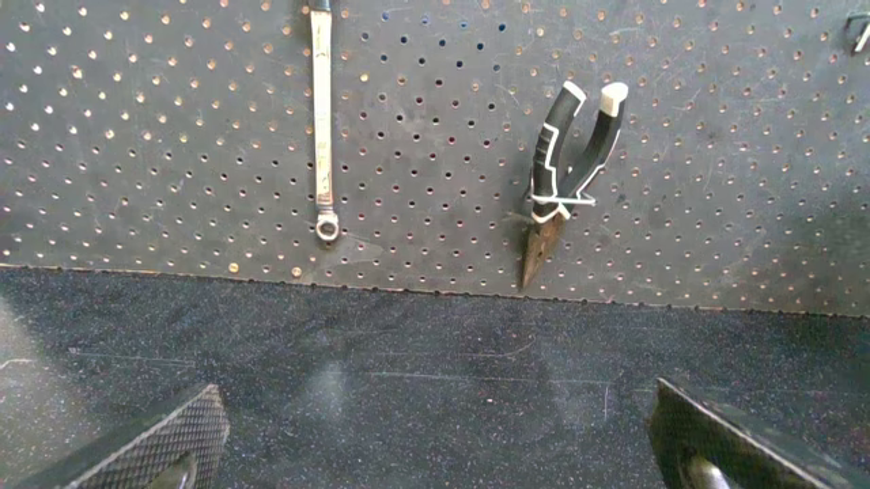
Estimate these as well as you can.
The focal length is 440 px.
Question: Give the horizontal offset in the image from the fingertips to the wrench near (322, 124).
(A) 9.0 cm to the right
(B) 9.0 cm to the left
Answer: B

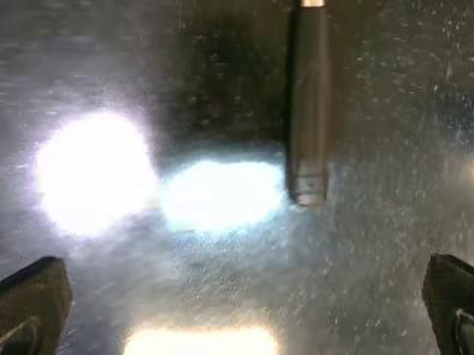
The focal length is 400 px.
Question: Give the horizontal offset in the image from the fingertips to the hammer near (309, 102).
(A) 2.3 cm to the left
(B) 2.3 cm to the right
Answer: B

